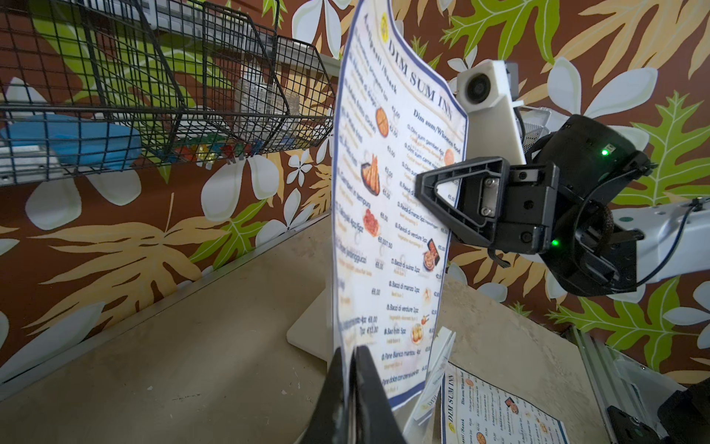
Relative to the rack seen at 149,82, the menus seen at 484,415 is on the right in the image.
The sideways direction that takes the gripper away from the menu seen at 400,116 is left.
Along the camera's depth axis, the menu seen at 400,116 relative to the menus seen at 484,415 is closer.
